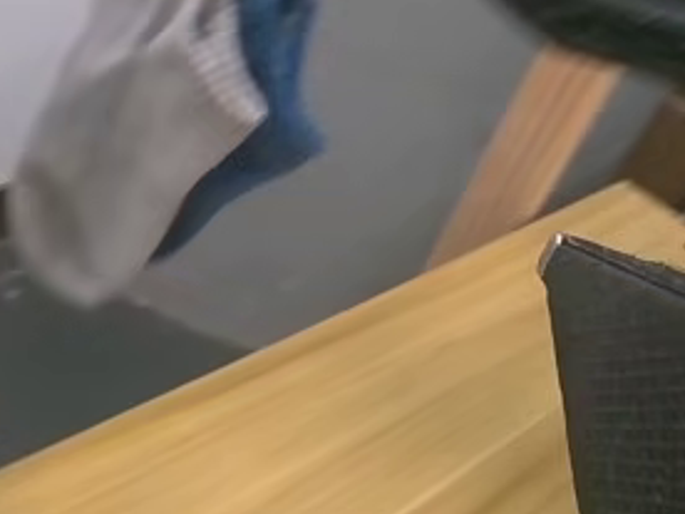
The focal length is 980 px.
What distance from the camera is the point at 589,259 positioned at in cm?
10.9

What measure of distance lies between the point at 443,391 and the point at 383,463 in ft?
0.17

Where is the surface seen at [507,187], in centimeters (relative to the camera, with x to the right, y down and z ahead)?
(10.5, -4.6, 66.8)

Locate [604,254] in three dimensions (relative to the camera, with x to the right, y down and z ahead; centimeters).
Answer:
(2.6, 0.0, 10.7)

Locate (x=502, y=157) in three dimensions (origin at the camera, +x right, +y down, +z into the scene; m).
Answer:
(0.101, -0.065, 0.659)

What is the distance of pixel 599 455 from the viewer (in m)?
0.10

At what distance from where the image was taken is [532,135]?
632 mm

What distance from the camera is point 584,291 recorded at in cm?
10.8

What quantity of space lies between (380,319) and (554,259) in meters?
0.40

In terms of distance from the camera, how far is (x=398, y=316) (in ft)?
1.70

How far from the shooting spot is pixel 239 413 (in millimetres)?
457

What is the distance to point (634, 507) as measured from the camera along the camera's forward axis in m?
0.09

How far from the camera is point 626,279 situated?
10.1cm

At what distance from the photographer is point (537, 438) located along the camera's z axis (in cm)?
46.7
